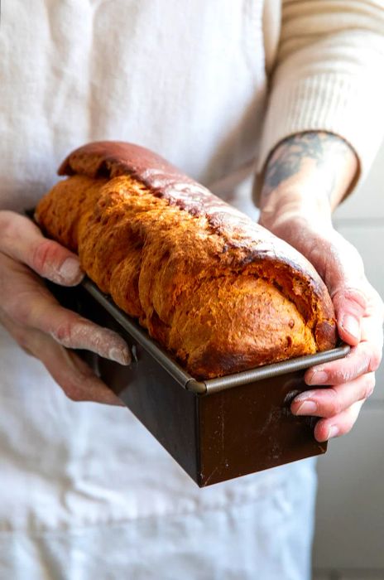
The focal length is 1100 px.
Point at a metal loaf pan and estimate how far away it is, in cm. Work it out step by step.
Position in the image: (206, 406)
Endpoints: (50, 287), (320, 453)
Span in pixels = sqrt((320 - 50)^2 + (453 - 287)^2) = 317 px
Physical span ≈ 21.6 cm
Distance = focal length * physical span / span in pixels = 1100 * 21.6 / 317 = 75.0 cm
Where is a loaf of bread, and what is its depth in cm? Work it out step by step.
Position in the image: (187, 261)
Endpoints: (60, 174), (316, 350)
Span in pixels = sqrt((316 - 60)^2 + (350 - 174)^2) = 311 px
Physical span ≈ 21.9 cm
Distance = focal length * physical span / span in pixels = 1100 * 21.9 / 311 = 77.5 cm
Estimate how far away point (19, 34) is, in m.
0.963
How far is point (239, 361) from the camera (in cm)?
72.6
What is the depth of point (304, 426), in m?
0.769
